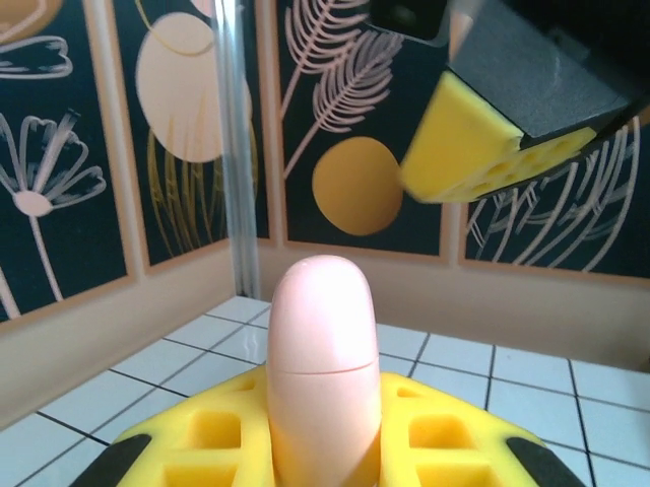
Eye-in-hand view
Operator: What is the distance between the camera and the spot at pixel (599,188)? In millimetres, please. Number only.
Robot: 573
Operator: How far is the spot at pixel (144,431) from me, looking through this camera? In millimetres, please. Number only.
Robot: 68
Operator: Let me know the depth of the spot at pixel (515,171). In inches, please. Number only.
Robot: 5.7
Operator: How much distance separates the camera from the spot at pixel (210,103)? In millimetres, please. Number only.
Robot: 762
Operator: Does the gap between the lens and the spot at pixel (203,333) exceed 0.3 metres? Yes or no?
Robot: yes
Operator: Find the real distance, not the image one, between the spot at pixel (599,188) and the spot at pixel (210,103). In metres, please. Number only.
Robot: 0.668
